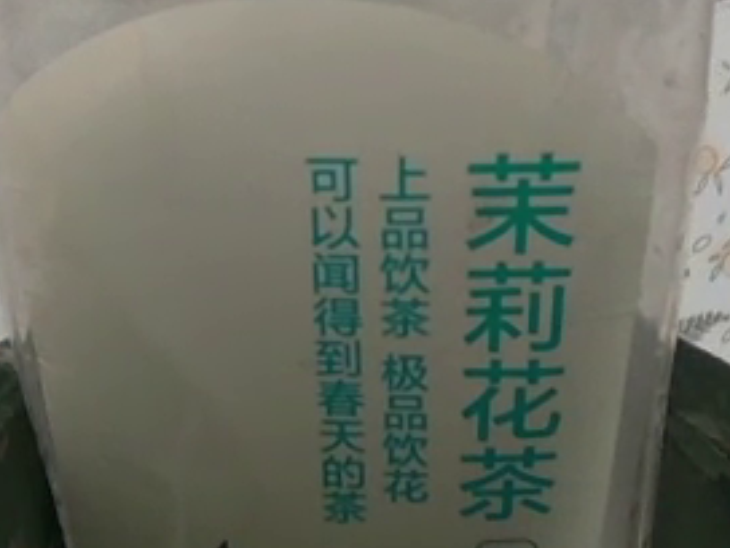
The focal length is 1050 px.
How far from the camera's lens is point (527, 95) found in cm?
6.5

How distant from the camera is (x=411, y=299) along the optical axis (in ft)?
0.232

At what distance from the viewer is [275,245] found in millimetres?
70

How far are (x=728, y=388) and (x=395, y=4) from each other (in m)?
0.055

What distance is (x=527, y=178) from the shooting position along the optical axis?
2.62 inches

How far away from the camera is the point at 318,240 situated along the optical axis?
69mm

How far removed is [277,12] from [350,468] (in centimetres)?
3.3

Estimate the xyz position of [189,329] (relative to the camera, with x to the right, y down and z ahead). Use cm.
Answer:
(-1.2, 0.4, 7.4)

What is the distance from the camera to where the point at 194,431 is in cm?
7.8

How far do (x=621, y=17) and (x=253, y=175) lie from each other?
0.087 feet

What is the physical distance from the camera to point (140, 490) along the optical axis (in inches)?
3.25

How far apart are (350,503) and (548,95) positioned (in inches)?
1.32

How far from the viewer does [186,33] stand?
0.065 meters

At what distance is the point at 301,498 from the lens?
0.260 feet

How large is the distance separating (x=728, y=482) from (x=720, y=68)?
28.6 cm

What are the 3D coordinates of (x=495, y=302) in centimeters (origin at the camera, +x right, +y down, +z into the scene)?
(0.9, 0.2, 7.0)

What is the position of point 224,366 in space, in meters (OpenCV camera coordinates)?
(-0.010, 0.006, 0.075)
